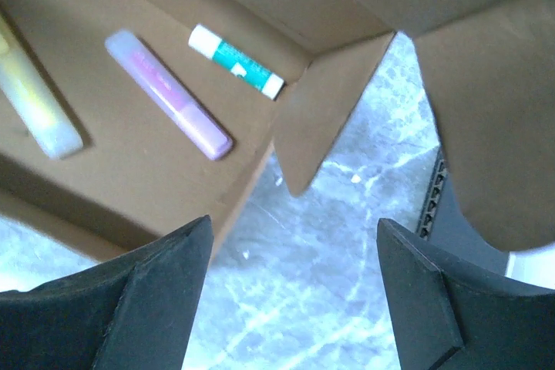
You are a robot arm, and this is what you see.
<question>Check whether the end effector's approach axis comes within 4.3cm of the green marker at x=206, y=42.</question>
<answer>No</answer>
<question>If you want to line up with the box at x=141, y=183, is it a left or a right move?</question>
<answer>Left</answer>
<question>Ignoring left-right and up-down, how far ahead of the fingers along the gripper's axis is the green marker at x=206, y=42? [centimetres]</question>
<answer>17.6cm</answer>
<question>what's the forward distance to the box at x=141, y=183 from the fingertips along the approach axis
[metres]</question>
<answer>0.081m</answer>
